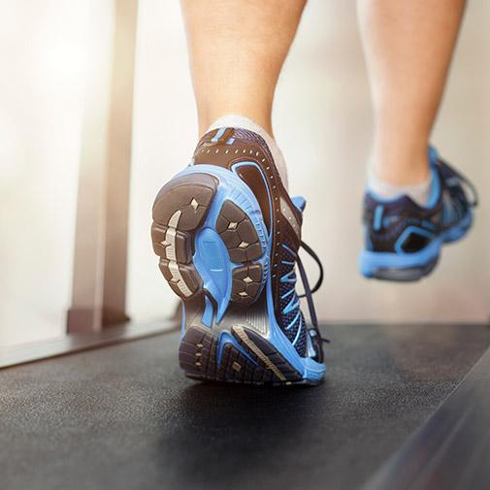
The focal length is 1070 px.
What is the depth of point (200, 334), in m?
0.777
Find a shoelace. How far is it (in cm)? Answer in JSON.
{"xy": [310, 301], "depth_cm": 85.9}
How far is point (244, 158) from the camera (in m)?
0.754
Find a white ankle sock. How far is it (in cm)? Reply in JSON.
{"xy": [260, 131], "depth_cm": 79.0}
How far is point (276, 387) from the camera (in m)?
0.806
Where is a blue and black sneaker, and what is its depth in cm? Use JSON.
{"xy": [237, 266], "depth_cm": 75.0}
